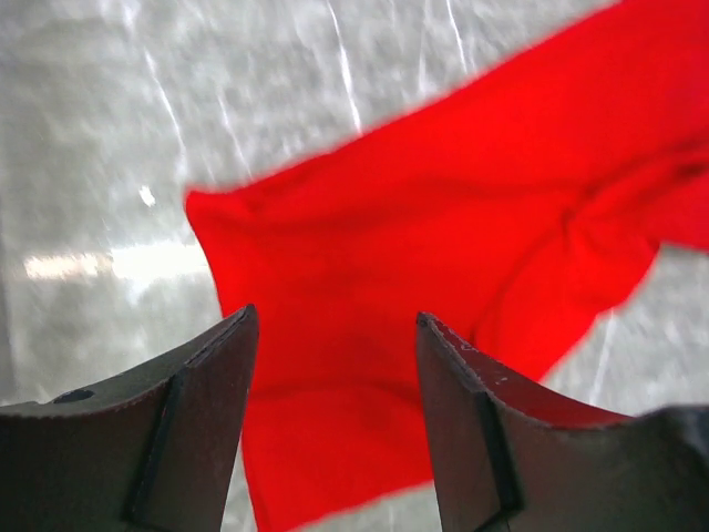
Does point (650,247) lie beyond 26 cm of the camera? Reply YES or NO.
YES
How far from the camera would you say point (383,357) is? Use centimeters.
Maybe 31.2 cm.
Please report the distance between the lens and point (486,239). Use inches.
13.4 in.
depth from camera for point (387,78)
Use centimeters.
I'd say 32.3 cm.
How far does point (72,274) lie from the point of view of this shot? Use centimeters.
I'd say 26.1 cm.
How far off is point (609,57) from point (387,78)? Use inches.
My estimate is 8.3 in.
